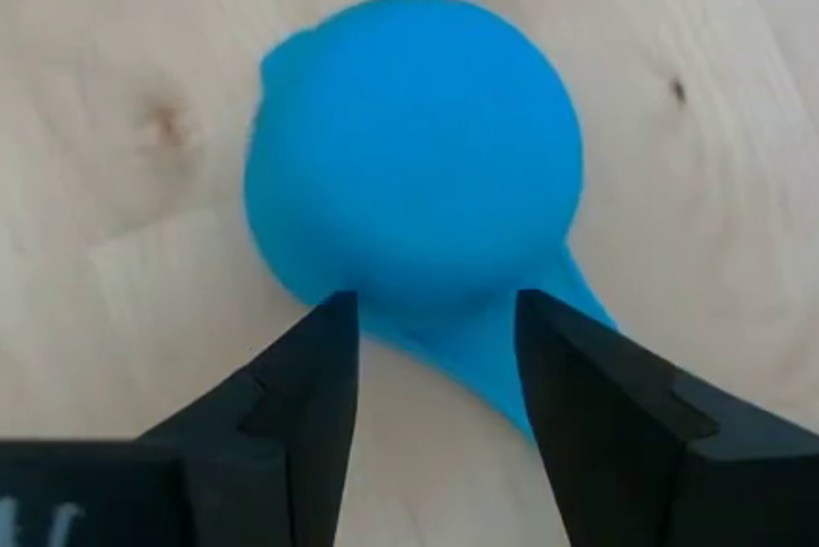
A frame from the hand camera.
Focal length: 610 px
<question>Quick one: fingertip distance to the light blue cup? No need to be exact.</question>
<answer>3 centimetres</answer>
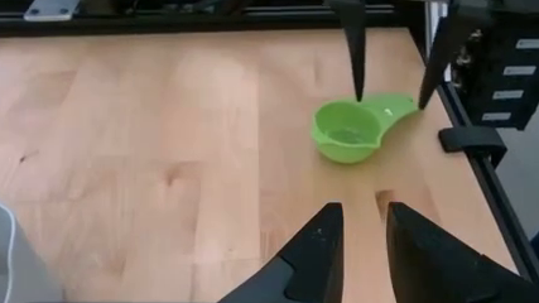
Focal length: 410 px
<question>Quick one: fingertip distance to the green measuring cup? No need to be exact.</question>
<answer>25 centimetres</answer>
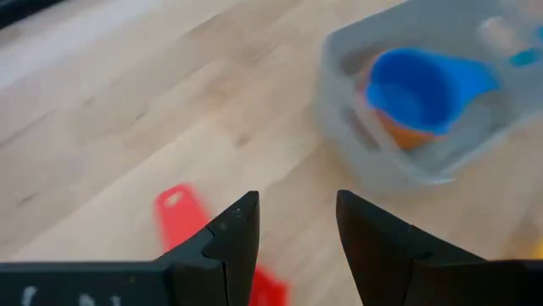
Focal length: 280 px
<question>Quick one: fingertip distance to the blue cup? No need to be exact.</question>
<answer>20 centimetres</answer>
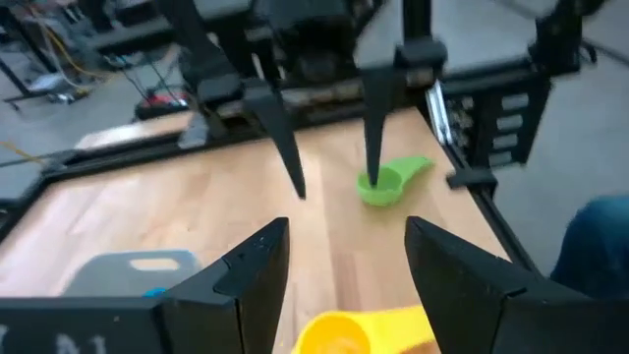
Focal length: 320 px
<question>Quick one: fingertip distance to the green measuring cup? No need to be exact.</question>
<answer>33 centimetres</answer>
